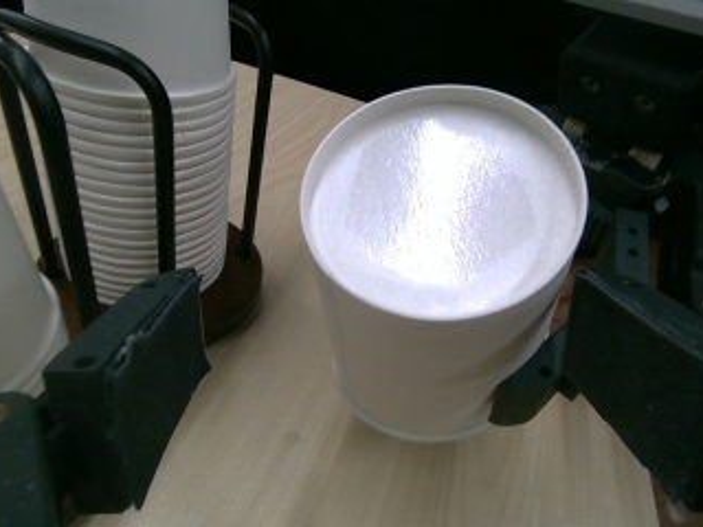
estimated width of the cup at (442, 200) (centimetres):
4.5
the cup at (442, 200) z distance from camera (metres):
0.093
